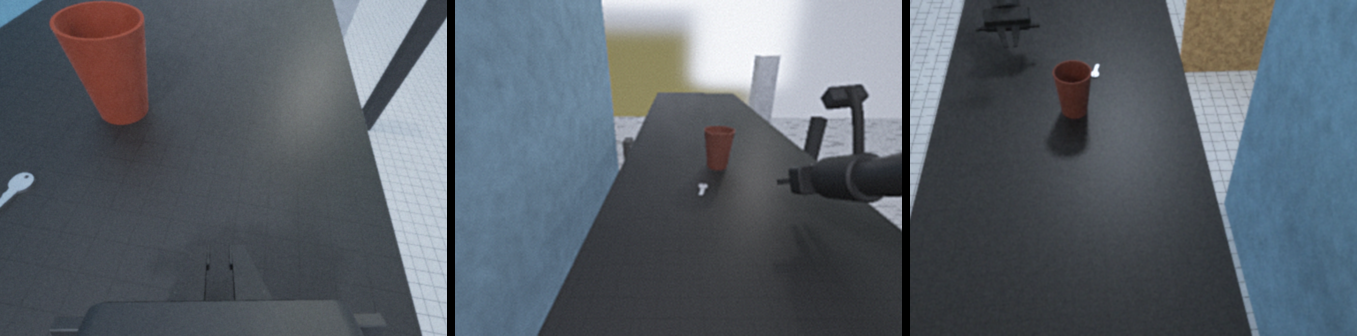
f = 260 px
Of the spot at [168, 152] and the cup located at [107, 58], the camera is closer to the cup located at [107, 58].
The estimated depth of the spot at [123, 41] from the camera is twenty-one centimetres.
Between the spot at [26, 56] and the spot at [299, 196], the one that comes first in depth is the spot at [299, 196].
